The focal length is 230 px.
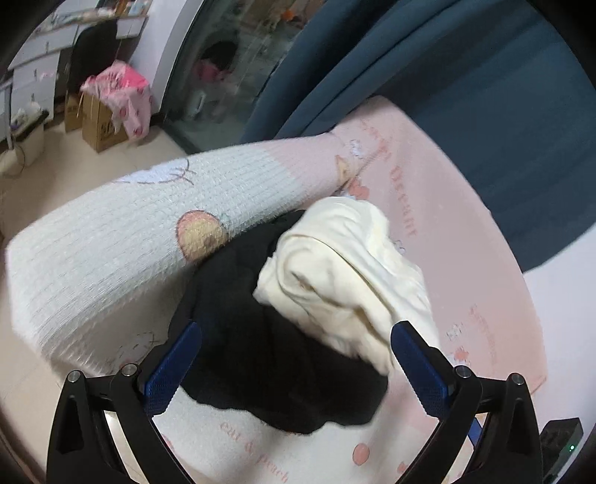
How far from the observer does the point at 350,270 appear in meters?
0.156

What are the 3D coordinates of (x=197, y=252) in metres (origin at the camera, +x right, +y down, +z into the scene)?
(-0.083, 0.002, 0.182)

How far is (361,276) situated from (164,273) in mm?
152

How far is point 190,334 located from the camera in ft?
0.312

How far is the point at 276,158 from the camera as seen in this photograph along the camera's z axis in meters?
0.274

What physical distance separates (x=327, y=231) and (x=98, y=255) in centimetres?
17.2

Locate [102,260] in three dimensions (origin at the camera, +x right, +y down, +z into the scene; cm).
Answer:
(-13.8, 0.6, 12.0)

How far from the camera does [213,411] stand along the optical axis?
0.276m

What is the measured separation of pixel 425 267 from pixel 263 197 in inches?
18.01

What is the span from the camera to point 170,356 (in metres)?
0.076

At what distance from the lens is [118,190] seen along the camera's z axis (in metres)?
0.147

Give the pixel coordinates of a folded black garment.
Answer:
[261, 343]

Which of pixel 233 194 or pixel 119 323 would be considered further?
pixel 233 194

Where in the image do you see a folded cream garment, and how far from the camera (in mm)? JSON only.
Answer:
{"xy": [335, 276], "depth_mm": 155}

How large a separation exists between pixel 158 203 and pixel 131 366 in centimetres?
14.2

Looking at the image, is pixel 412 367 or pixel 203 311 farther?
pixel 203 311

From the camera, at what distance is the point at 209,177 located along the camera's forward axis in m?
0.205

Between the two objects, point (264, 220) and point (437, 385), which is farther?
point (264, 220)

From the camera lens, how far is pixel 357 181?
472 mm
